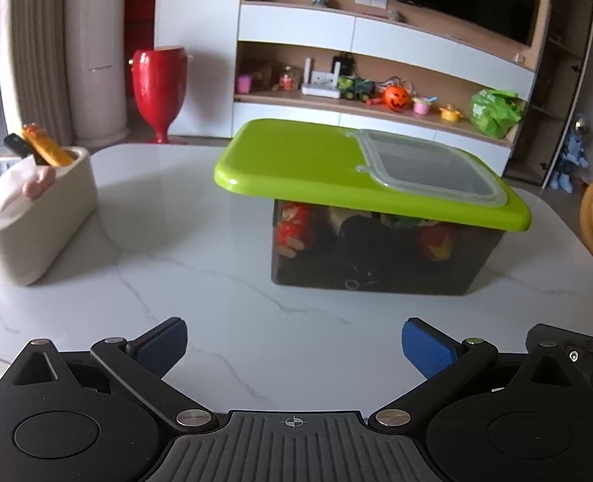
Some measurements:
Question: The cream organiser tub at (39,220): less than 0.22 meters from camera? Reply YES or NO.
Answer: NO

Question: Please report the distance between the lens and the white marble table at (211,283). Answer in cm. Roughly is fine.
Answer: It's about 42 centimeters away.

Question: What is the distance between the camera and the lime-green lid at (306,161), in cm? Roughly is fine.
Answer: Somewhere near 36 centimeters.

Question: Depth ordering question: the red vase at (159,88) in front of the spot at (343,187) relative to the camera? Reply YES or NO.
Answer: NO

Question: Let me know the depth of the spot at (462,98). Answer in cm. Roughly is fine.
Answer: The camera is 179 centimeters from the spot at (462,98).

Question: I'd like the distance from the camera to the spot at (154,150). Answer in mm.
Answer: About 693 millimeters from the camera.

